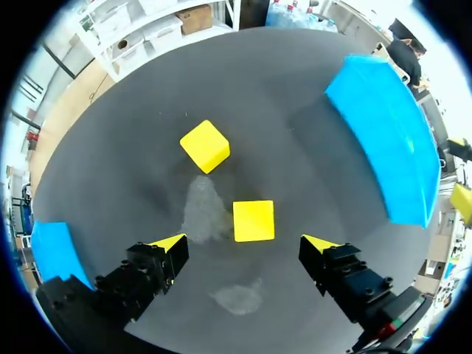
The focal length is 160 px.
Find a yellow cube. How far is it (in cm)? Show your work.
Position in the image: (254, 220)
Endpoints: (233, 222), (274, 220)
Size in pixels = √((274 − 233)² + (222 − 220)²) = 41 px
Physical size ≈ 3.1 cm
Depth = focal length × physical size / size in pixels = 160 × 3.1 / 41 = 12.1 cm
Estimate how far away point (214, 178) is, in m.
0.145
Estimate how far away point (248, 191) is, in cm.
14.5
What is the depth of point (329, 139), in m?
0.160
